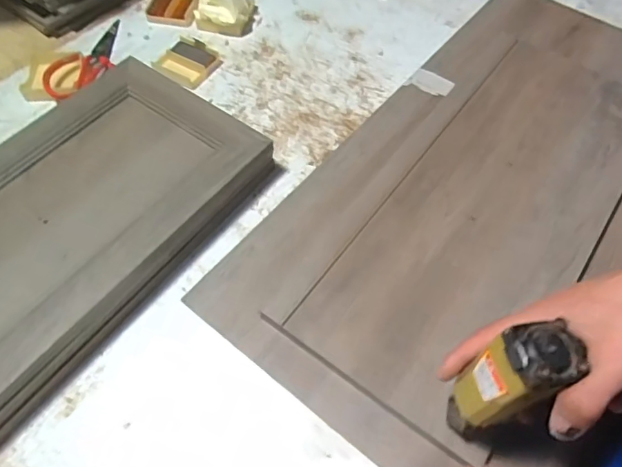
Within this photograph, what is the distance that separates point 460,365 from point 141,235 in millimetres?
324

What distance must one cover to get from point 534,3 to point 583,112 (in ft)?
0.840

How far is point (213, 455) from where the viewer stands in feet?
1.408

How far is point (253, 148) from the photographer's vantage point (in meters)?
0.538

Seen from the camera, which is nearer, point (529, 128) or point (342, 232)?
point (342, 232)

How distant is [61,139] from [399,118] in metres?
0.401

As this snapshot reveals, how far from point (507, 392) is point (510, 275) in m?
0.214

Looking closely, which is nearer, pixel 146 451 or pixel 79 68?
pixel 146 451

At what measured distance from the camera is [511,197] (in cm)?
54.9

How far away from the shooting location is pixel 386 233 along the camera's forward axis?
0.523m

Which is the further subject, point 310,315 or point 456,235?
point 456,235

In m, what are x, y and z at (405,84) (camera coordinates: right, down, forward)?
(0.129, -0.203, 0.672)

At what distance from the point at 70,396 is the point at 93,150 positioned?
0.860ft

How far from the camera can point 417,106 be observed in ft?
2.126

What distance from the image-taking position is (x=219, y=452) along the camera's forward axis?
0.431 m

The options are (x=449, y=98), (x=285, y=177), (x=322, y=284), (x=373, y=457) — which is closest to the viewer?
(x=373, y=457)

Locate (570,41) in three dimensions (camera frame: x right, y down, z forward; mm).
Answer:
(372, -275, 706)

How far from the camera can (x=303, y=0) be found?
2.530ft

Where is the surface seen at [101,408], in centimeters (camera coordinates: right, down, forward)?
(-19.0, 15.9, 44.9)

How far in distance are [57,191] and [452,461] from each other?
0.463 meters

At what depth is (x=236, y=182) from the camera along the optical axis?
20.83 inches

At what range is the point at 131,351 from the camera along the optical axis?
47.6cm

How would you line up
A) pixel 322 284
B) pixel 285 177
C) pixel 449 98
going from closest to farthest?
pixel 322 284 → pixel 285 177 → pixel 449 98
